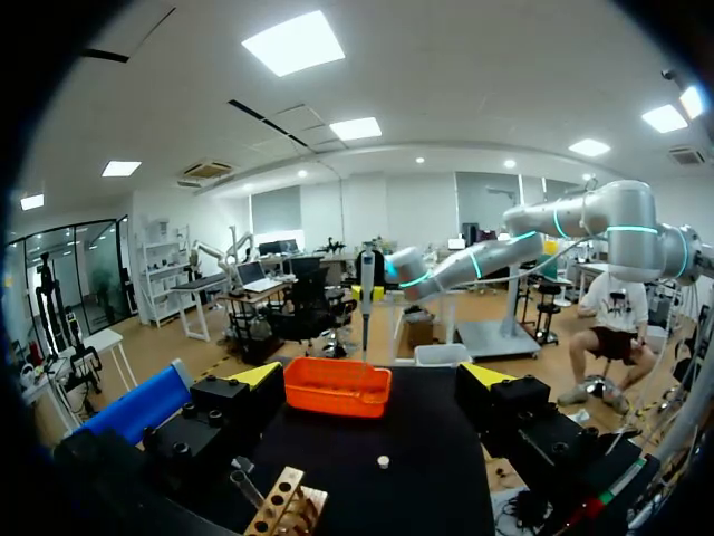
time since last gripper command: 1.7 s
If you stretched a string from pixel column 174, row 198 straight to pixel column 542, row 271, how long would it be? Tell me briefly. They're about 6.33m apart.
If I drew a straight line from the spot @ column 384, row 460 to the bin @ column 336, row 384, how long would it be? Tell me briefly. About 0.33m apart.
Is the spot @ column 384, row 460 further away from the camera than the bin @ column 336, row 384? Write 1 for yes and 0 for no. 0
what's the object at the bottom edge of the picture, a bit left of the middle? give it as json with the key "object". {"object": "wooden rack with round holes"}
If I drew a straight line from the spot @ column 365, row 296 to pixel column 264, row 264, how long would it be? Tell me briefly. Best guess: 5.41m.
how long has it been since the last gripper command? it's been 1.7 s since the last gripper command.
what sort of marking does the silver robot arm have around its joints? it has glowing cyan rings around its joints.
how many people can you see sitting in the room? there's one person sitting in the room.
